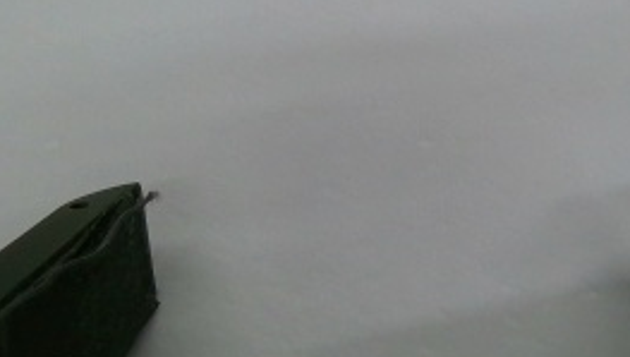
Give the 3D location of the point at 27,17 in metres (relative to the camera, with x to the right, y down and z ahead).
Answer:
(-0.088, -0.049, 0.168)

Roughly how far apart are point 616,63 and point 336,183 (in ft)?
0.299

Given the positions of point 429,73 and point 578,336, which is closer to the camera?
point 578,336

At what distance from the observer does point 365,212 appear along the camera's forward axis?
0.439 ft

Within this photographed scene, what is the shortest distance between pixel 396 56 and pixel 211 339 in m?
0.093

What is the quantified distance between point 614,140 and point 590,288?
0.044 m

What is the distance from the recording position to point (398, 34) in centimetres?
15.7

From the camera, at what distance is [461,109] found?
14.5 cm

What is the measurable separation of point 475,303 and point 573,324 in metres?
0.024

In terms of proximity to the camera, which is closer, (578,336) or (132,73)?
(578,336)

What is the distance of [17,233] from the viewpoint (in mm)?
137

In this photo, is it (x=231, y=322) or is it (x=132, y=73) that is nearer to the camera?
(x=231, y=322)

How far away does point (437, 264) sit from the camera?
12.7cm

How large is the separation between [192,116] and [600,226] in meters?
0.113

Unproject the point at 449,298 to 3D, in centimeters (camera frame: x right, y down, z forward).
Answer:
(3.3, 2.9, 12.3)

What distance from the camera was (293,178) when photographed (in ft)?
0.457

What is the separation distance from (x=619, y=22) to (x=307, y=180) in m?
0.108

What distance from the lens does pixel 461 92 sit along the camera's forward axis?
5.79 inches

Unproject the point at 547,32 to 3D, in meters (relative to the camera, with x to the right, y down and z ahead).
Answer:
(0.070, -0.044, 0.154)

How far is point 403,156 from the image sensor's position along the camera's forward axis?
140 millimetres

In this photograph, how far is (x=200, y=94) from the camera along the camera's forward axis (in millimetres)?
152
